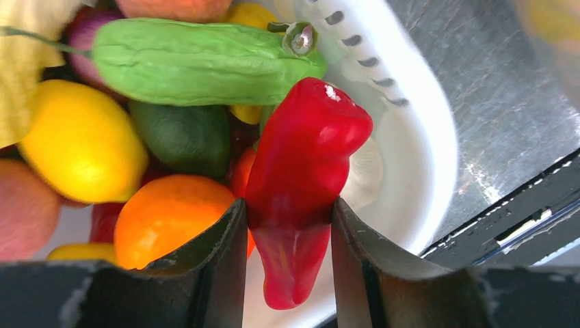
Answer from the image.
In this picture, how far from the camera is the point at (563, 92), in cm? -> 28.8
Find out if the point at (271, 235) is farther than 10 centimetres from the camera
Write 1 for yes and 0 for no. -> 1
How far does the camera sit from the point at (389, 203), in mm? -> 178
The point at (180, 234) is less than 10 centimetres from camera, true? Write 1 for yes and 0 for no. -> 0
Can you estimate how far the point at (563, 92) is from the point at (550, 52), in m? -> 0.047
